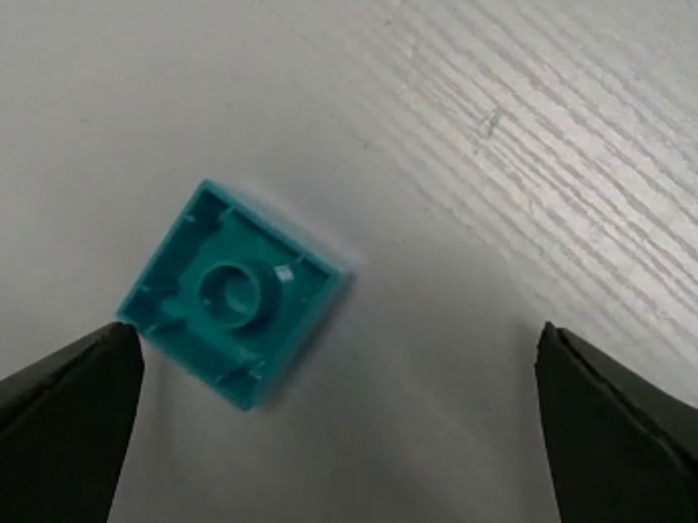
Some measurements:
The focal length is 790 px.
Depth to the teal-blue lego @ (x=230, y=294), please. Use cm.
around 15.1 centimetres
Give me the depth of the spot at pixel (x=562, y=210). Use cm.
around 15.9 centimetres
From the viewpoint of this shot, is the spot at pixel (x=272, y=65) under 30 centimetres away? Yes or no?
yes
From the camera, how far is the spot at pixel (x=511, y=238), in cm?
around 16.0 centimetres
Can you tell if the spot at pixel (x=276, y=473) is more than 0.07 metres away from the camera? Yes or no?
yes
